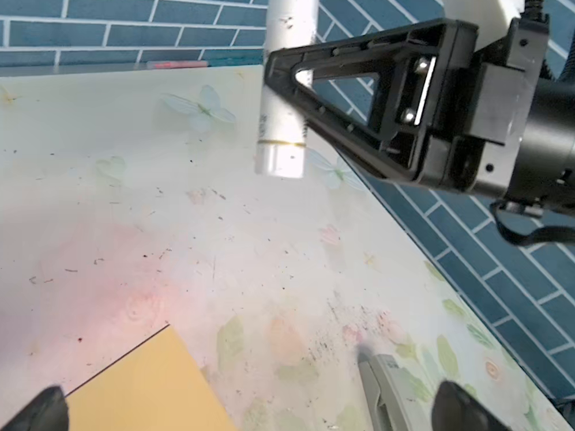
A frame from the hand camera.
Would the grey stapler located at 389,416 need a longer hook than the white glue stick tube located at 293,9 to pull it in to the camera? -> yes
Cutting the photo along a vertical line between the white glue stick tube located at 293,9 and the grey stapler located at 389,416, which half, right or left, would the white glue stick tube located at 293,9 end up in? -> left
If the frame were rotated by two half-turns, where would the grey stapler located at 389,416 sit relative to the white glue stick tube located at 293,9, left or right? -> right
